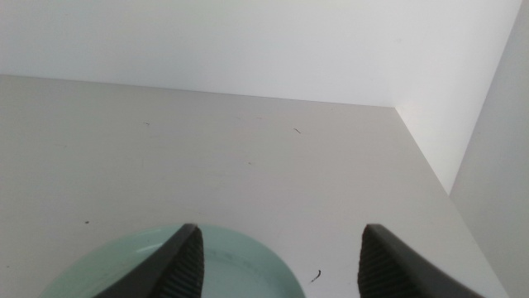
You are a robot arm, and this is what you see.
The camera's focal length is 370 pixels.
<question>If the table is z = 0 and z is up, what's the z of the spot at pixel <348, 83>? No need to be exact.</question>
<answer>Approx. 4 cm.</answer>
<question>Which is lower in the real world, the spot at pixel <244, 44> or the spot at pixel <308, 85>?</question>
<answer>The spot at pixel <308, 85>.</answer>
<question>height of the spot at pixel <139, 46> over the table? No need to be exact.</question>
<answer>Approx. 7 cm.</answer>
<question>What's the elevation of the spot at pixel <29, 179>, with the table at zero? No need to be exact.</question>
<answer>Approx. 0 cm.</answer>
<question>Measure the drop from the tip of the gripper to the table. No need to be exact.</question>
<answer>Approx. 16 cm.</answer>
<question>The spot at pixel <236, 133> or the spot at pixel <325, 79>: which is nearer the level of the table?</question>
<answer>The spot at pixel <236, 133>.</answer>
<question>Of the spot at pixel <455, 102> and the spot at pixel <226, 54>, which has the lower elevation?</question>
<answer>The spot at pixel <455, 102>.</answer>
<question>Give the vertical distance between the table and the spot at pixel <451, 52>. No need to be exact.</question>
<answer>Approx. 10 cm.</answer>
